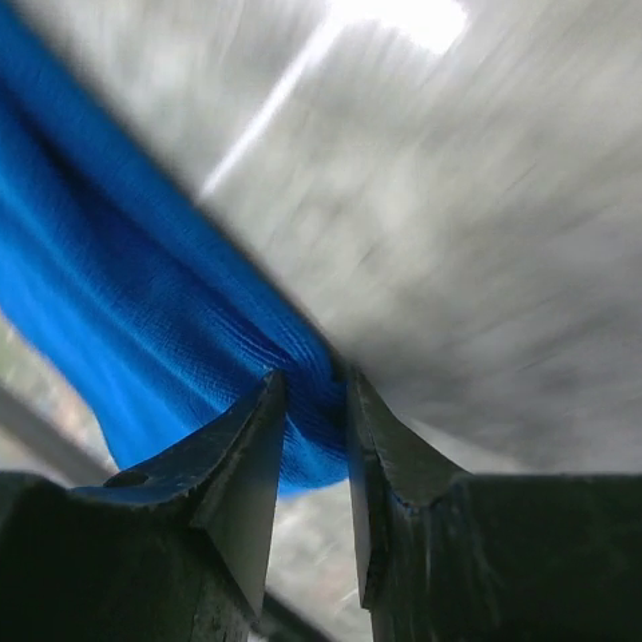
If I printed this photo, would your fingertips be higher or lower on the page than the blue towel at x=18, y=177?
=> Lower.
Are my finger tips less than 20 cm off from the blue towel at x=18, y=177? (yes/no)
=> Yes.
